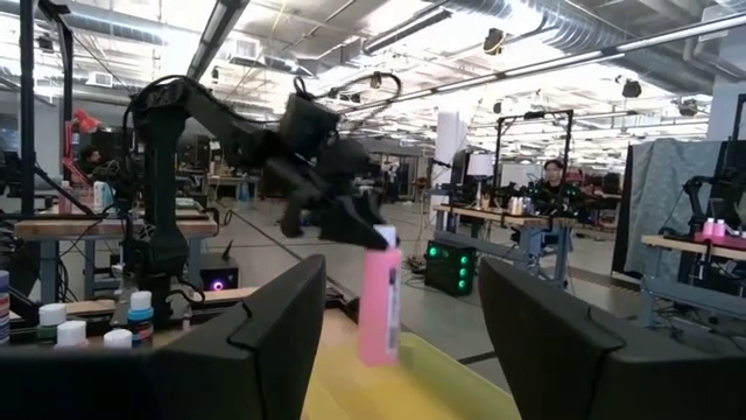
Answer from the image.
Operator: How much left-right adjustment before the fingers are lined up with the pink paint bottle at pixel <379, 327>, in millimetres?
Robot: Probably 2 mm to the left.
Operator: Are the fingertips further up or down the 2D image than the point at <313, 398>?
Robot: In the 2D image, the fingertips appear further up.
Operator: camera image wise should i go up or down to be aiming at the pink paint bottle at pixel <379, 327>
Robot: Down from the camera's view.
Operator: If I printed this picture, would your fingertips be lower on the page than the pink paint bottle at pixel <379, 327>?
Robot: No.
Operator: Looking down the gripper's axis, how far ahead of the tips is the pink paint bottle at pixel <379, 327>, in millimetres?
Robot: That'd be 270 mm.
